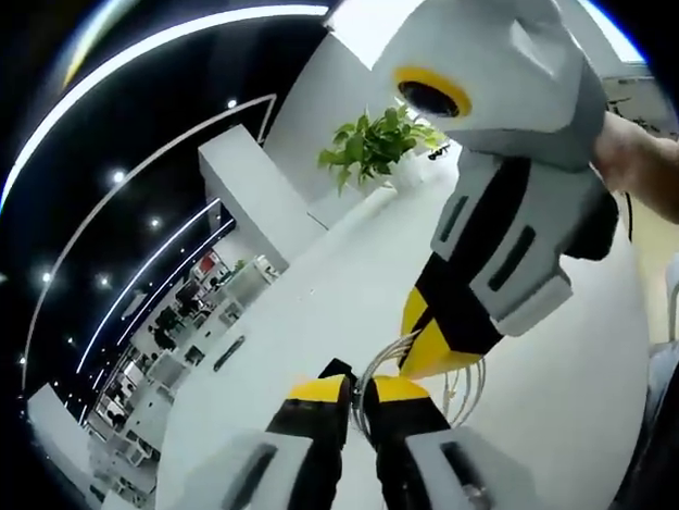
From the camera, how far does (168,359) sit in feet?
5.343

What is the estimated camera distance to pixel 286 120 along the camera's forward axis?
292.9 cm

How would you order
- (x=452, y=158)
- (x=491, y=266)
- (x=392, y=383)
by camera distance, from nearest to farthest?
(x=491, y=266), (x=392, y=383), (x=452, y=158)

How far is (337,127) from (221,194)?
5.709 feet

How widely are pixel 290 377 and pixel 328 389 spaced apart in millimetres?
248

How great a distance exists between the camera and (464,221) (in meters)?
0.093

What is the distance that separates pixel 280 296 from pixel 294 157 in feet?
10.422

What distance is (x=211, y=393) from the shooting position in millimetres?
430

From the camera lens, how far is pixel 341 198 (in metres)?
1.546

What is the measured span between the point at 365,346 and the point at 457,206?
202 mm

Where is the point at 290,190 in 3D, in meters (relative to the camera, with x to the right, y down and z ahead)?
(-0.650, -0.851, 2.918)

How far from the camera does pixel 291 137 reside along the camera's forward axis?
10.244 feet

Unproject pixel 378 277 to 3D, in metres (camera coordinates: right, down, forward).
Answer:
(0.066, 0.038, 0.381)

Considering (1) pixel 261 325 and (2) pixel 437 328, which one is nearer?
(2) pixel 437 328

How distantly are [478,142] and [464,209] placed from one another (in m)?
0.034

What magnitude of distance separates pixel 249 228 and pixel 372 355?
2.963 metres

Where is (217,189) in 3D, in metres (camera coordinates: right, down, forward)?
(-1.664, -0.908, 2.736)

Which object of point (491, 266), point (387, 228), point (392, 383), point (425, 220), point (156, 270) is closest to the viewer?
point (491, 266)

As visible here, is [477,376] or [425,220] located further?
[425,220]

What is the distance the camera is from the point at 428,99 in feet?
0.187

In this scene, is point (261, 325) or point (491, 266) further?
point (261, 325)

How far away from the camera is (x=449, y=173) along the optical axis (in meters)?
0.644

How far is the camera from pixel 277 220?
109.89 inches
